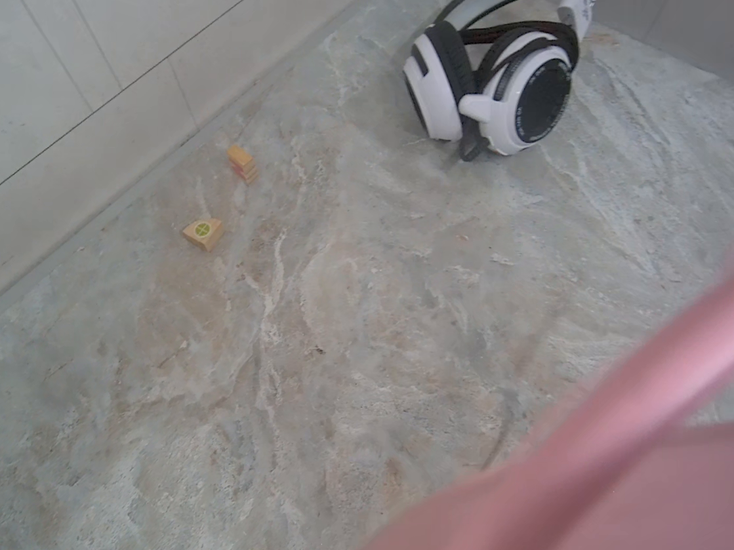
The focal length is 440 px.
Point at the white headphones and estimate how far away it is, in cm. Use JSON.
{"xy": [498, 105], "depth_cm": 40.2}
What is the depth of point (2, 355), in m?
0.427
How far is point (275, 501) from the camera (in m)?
0.355
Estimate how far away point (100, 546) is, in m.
0.353
